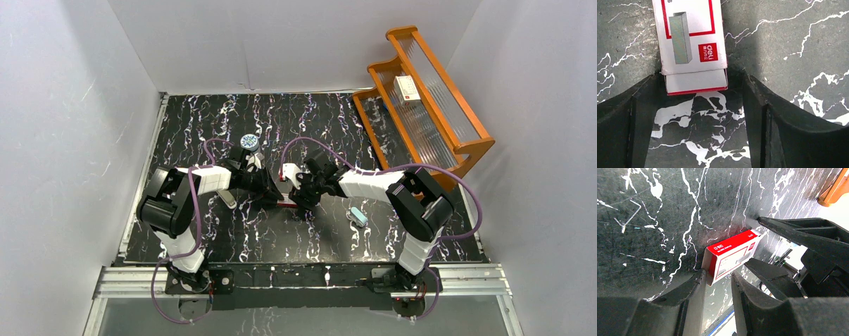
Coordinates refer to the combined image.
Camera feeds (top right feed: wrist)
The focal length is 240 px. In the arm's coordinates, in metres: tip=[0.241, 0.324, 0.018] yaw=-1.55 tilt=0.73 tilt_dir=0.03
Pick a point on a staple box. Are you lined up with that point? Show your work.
Staple box: pixel (689, 21)
Where the gripper would land if lowered vertically: (698, 79)
Gap right in the image ≈ -0.003 m
Gap up in the image ≈ 0.036 m
Image right, in the arm's axes = (cos(yaw), sin(yaw)) = (cos(-1.55), sin(-1.55)) = (0.021, -1.000)
Image up, in the arm's axes = (-sin(yaw), cos(yaw)) = (1.000, 0.021)
Move = gap right × image right + gap up × image up = -0.003 × (0.021, -1.000) + 0.036 × (1.000, 0.021) = (0.036, 0.004) m
New position = tip + move = (0.241, 0.324) + (0.036, 0.004) = (0.277, 0.328) m
Distance to move = √(0.036² + 0.004²) = 0.036 m
Lined up (within 0.02 m)? 0.036 ≥ 0.02, so no
